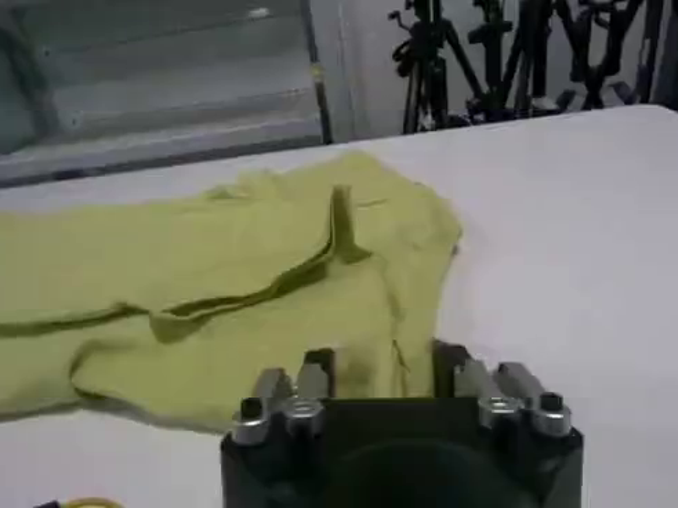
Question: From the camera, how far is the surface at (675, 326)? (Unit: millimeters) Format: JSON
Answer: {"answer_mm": 214}

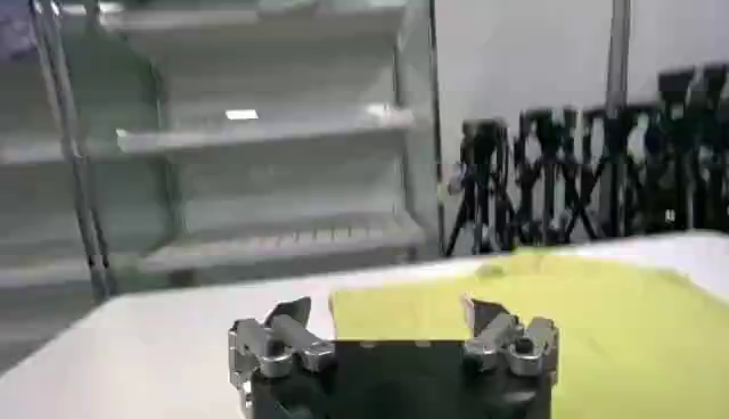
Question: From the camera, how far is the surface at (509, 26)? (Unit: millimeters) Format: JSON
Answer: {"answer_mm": 1649}

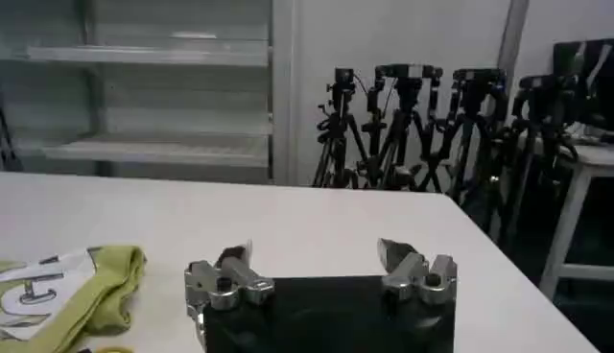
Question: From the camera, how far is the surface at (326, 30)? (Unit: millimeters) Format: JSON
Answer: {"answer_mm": 1560}

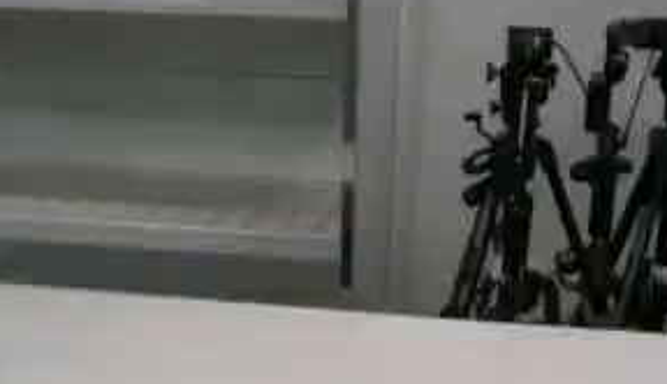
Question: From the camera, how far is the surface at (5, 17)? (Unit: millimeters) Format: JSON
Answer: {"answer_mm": 1641}

